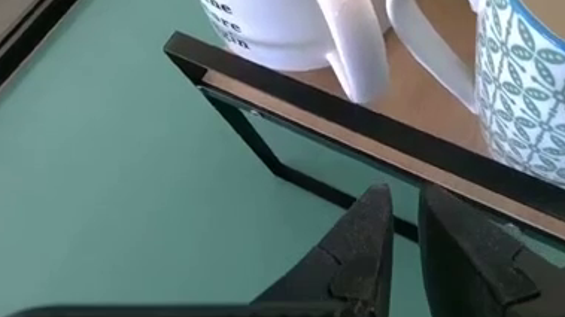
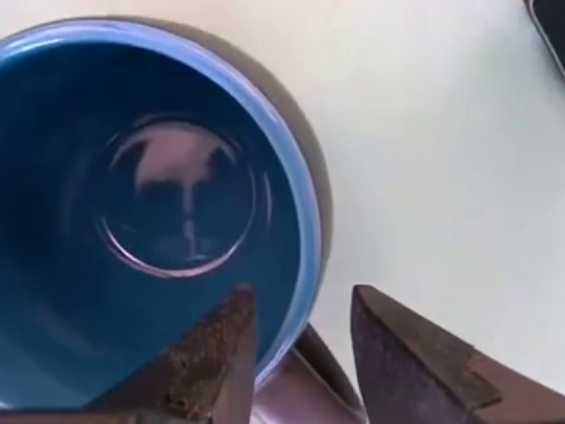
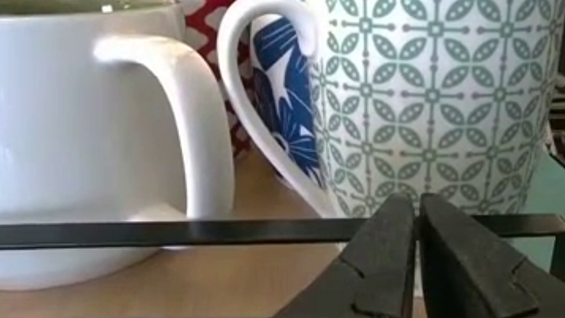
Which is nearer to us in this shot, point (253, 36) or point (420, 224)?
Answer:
Closer: point (420, 224)
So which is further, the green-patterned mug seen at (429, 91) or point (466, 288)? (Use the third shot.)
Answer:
It's the green-patterned mug seen at (429, 91).
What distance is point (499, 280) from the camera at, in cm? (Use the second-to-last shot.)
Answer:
Around 20.7 centimetres.
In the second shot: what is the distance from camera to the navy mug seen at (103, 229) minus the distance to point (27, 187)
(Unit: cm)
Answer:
2.6 centimetres, approximately.
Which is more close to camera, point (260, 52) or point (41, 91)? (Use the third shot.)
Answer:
That's point (41, 91).
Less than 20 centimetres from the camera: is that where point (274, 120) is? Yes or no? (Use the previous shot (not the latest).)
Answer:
Yes
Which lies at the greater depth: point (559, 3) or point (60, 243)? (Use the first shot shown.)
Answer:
It's point (60, 243).
